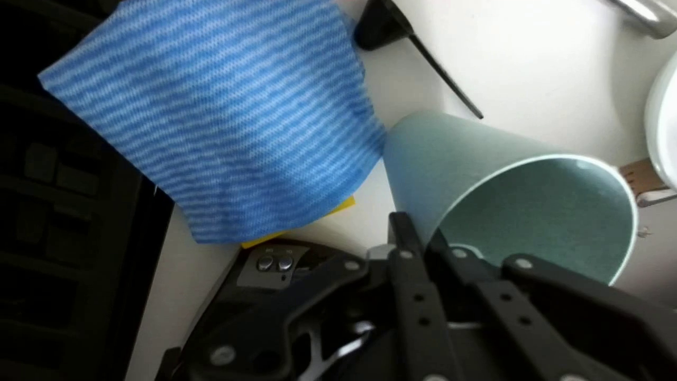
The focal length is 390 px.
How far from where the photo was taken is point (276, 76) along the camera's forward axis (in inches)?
8.18

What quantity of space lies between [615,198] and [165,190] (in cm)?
23.8

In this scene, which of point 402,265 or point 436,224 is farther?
point 436,224

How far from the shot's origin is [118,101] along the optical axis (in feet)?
0.638

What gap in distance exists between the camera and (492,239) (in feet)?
0.704

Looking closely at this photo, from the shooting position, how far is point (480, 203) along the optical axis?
22.9 centimetres

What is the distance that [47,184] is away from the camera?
0.235 meters

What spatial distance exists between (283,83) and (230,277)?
134 millimetres

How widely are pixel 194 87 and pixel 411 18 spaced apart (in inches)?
5.64

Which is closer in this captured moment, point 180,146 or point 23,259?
point 180,146

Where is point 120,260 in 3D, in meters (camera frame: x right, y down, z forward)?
(-0.143, 0.044, 0.252)

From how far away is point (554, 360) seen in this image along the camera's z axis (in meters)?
0.073

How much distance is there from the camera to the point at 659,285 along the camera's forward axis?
33.6 cm

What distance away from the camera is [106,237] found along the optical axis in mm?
246

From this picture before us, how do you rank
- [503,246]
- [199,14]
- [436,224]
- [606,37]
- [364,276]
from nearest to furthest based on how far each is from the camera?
[364,276] → [436,224] → [199,14] → [503,246] → [606,37]

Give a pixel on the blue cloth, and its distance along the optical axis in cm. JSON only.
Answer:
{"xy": [227, 121], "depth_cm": 20.0}

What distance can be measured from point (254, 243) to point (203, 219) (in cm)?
3.6

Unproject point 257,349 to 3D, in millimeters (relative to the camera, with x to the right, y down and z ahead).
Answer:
(-18, 35, 86)
